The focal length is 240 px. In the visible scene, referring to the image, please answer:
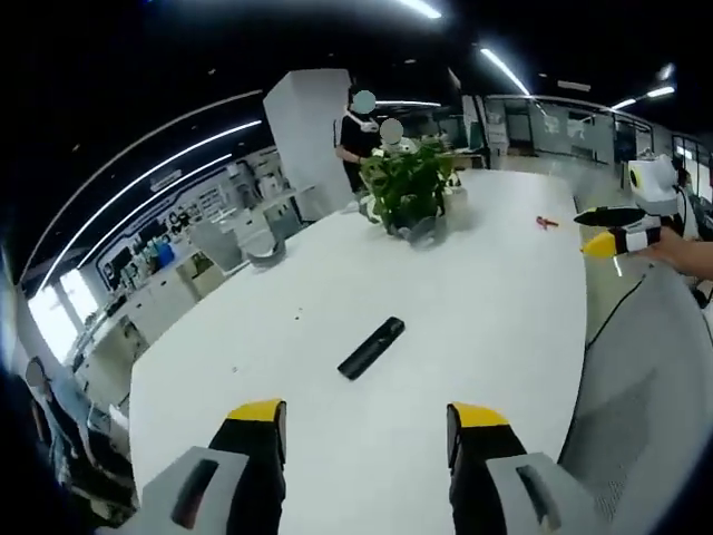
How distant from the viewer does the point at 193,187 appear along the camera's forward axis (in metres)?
3.321

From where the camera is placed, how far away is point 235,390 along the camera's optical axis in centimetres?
41.1

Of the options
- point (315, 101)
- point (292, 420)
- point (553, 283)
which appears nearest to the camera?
point (292, 420)

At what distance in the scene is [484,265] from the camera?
21.04 inches

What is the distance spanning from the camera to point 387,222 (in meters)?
0.748

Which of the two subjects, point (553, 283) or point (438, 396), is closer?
point (438, 396)

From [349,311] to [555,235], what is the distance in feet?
2.148

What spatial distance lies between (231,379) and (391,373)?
1.200 feet

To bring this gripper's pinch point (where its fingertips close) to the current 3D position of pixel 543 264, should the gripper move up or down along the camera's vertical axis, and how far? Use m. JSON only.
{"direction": "up", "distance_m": 0.104}

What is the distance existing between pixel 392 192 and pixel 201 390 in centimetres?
77.9

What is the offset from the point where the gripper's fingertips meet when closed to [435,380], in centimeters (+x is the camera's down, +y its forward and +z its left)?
(9.8, 21.4, -10.6)

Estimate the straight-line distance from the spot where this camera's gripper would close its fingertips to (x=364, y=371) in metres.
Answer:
0.282

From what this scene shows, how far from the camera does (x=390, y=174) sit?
674 mm

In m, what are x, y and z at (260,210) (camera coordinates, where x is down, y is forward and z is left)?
(-0.835, 2.293, 1.197)

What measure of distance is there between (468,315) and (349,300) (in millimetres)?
280

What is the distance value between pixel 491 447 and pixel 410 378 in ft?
1.011

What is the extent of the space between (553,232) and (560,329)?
42.2cm

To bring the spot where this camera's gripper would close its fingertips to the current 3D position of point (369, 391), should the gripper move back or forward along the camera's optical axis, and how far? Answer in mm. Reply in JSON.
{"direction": "forward", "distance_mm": 229}

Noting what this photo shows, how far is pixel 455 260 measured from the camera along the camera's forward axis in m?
0.587

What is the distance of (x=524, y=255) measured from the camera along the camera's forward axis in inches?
20.44

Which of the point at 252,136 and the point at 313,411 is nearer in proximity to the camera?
the point at 313,411

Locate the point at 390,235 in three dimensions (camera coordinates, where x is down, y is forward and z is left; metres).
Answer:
(-0.177, 0.813, -0.075)

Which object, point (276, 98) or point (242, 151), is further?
point (242, 151)

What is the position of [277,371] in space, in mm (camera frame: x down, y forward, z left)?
(175, 434, 187)

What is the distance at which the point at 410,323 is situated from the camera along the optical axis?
1.484 feet

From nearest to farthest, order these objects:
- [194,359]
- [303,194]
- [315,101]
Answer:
[194,359] → [315,101] → [303,194]

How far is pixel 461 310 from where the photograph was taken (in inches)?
17.40
